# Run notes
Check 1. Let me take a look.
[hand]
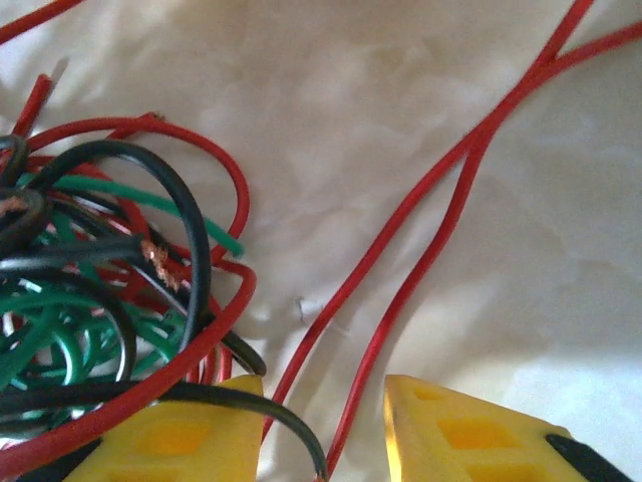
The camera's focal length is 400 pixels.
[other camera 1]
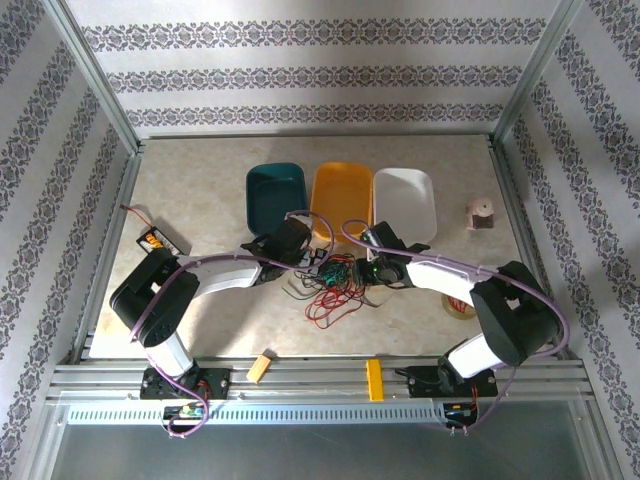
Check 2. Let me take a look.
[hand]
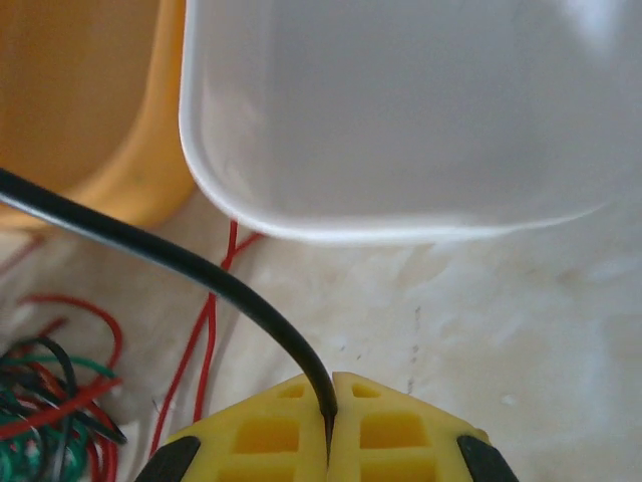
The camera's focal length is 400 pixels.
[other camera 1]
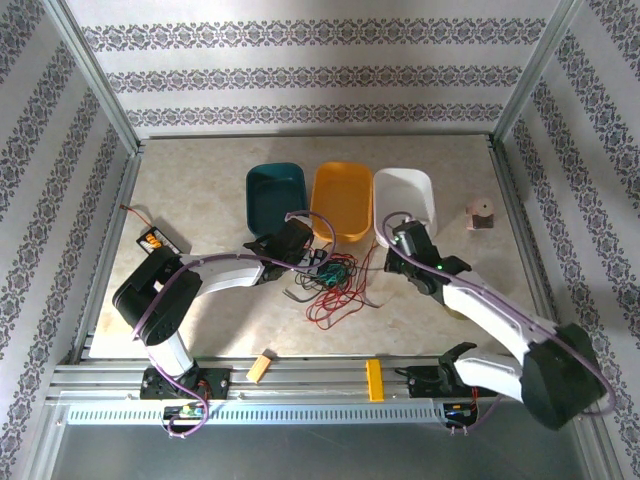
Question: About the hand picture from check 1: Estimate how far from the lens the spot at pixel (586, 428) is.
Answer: About 3.6 in

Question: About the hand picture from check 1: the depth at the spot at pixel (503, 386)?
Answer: About 3.8 in

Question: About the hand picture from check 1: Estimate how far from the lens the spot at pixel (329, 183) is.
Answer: About 4.0 in

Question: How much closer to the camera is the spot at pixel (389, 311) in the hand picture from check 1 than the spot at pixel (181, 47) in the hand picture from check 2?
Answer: 2.2 in

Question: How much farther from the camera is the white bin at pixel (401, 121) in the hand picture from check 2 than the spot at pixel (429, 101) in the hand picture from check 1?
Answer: 4.1 in

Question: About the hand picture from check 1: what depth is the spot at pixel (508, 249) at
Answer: About 3.7 in

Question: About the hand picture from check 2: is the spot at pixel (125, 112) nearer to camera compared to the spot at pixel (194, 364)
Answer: No

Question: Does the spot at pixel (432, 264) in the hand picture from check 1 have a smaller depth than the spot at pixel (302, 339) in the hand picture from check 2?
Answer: No

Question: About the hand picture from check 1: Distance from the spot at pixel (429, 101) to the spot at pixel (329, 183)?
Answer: About 1.2 in

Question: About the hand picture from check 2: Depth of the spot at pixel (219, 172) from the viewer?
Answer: About 5.6 in

